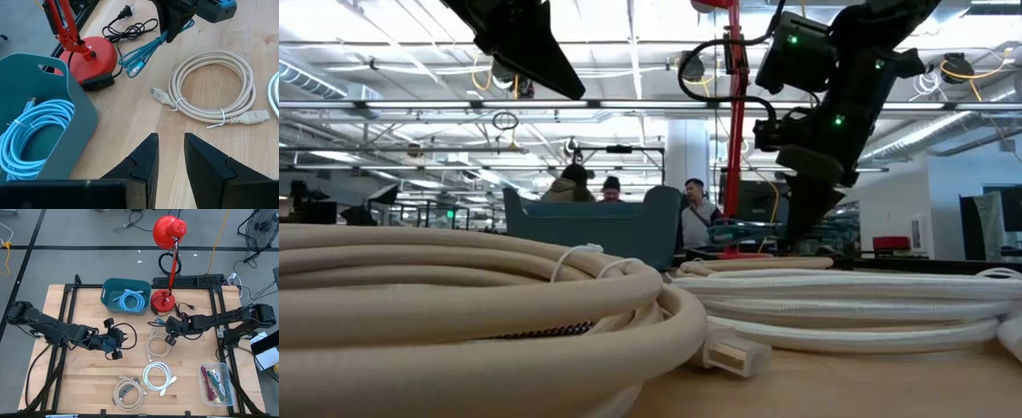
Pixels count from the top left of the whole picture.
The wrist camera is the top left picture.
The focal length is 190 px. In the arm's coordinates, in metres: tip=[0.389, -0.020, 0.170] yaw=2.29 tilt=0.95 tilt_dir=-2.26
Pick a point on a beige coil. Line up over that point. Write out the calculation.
Beige coil: pixel (215, 87)
Going straight down, the gripper lands at: (190, 191)
Offset right in the image ~ 0.062 m
Offset up in the image ~ 0.161 m
Image right, in the arm's axes = (cos(yaw), sin(yaw)) = (cos(2.29), sin(2.29)) = (-0.659, 0.752)
Image up, in the arm's axes = (-sin(yaw), cos(yaw)) = (-0.752, -0.659)
Move = offset right * image right + offset up * image up = 0.062 * (-0.659, 0.752) + 0.161 * (-0.752, -0.659) = (-0.162, -0.059) m
New position = tip + move = (0.389, -0.020) + (-0.162, -0.059) = (0.227, -0.079) m
Distance to move = sqrt((-0.162)**2 + (-0.059)**2) = 0.172 m
Already lined up (within 0.02 m)? 0.172 >= 0.02, so no
